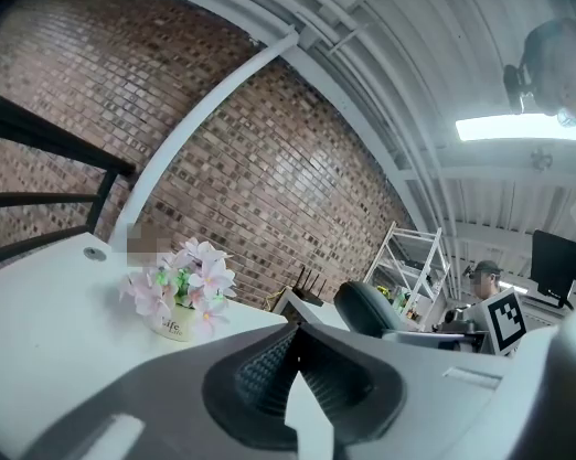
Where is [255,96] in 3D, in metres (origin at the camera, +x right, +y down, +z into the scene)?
(-0.253, -1.012, 1.076)

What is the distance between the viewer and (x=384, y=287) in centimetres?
201.2

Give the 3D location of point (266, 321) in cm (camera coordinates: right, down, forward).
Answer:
(-8.5, 34.9, 58.2)

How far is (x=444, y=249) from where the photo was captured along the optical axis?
8.128 feet

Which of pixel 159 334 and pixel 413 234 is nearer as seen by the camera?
pixel 159 334

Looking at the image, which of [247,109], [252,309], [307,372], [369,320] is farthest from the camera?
[247,109]

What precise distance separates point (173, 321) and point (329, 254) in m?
1.43

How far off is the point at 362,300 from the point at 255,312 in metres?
0.54

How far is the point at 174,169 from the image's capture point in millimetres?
942

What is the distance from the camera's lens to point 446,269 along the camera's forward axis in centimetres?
169.2

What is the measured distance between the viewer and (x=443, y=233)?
2.15 meters

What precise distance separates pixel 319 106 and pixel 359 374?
1.73 metres

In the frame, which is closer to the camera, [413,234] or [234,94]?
[234,94]

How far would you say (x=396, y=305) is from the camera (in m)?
1.54

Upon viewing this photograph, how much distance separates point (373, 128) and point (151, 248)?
2.33 meters

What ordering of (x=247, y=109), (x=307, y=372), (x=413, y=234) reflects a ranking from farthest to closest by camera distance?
(x=413, y=234) > (x=247, y=109) > (x=307, y=372)

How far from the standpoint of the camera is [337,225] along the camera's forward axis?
1.54 metres

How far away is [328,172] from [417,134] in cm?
109.8

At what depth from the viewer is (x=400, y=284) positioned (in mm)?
2015

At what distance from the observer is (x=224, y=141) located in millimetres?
1048

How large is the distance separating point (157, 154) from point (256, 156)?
0.64 metres

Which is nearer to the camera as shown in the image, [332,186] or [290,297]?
[290,297]

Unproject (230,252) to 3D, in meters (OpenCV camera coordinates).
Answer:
(-0.419, 0.157, 1.165)
